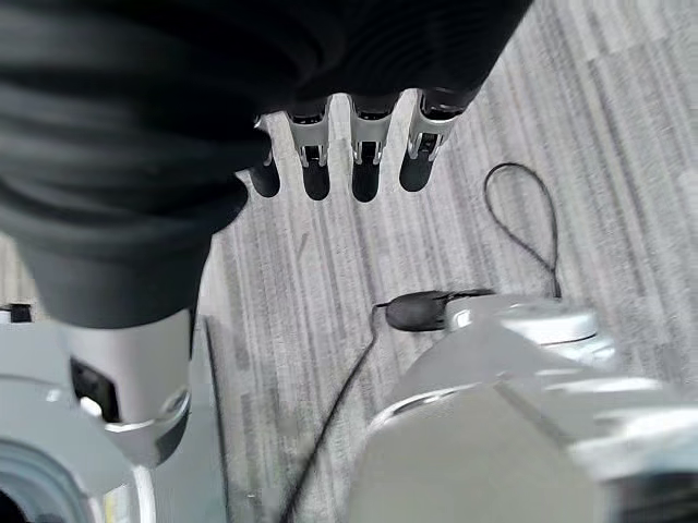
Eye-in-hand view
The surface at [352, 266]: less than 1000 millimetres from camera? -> yes
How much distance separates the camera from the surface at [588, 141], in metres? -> Maybe 0.514 metres.
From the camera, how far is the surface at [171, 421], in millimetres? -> About 89 millimetres from the camera.
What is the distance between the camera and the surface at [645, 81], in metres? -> 0.496 metres or so.
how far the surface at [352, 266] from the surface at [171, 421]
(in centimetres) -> About 53.3 centimetres, straight-line.
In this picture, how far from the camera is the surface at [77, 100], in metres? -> Its depth is about 0.043 metres.
